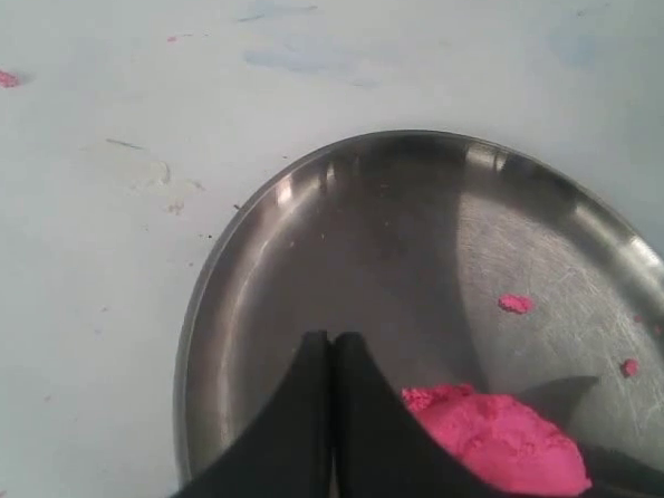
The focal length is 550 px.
Input: How much more depth does the surface at (498, 92) have than the surface at (265, 175) in inches? Number only.
Output: 3
Input: Can you tell how far the surface at (111, 103) is from the camera in inches? Number only.
Output: 10
Input: I need to know if the surface at (192, 39) is closer than 5 inches to the camera. Write 1 for yes and 0 for no.
Output: 0
Input: Please report the distance between the lens and the surface at (127, 366). I need it in inches. Number only.
Output: 8
Input: Between the surface at (114, 377) and the surface at (401, 258), which is at greater depth?
Output: surface at (401, 258)
